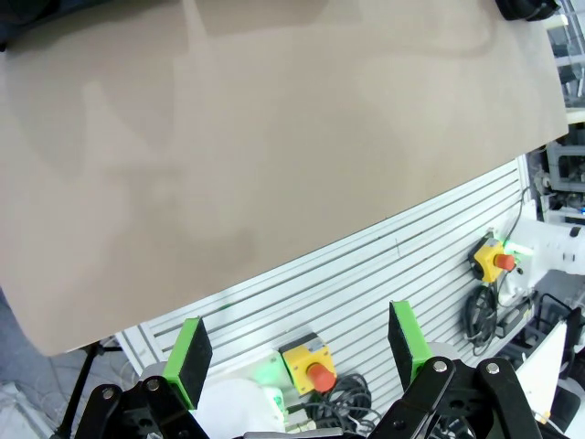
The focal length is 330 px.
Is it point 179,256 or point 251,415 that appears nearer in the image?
point 179,256

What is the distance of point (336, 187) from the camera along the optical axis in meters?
0.410

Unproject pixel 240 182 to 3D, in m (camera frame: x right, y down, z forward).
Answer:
(-0.061, -0.048, 0.365)

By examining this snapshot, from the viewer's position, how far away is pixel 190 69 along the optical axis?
1.065 feet

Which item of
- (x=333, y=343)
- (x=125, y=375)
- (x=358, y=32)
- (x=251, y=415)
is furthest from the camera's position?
(x=125, y=375)

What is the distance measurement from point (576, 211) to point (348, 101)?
251.4 cm

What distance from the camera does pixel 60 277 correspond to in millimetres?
299

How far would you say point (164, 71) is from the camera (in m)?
0.314

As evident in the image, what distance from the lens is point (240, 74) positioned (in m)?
0.346

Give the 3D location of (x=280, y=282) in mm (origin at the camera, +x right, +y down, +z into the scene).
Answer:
(-26, 95, 550)

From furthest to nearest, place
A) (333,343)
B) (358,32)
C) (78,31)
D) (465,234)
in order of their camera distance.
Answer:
(465,234)
(333,343)
(358,32)
(78,31)

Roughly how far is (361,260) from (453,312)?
32.8 cm

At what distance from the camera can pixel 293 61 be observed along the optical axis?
367 mm

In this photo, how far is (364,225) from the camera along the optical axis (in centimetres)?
43.3

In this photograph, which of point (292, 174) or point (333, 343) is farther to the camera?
point (333, 343)

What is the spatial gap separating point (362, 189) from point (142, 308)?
30.8 cm

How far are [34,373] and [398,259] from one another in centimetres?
153.4

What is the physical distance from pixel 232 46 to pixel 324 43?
0.389 feet

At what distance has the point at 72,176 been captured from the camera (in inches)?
11.54

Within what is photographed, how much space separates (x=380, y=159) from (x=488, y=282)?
537mm

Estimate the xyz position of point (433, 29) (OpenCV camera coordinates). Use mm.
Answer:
(225, -318, 441)

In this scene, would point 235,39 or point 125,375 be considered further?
point 125,375

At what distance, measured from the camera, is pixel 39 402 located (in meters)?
1.034
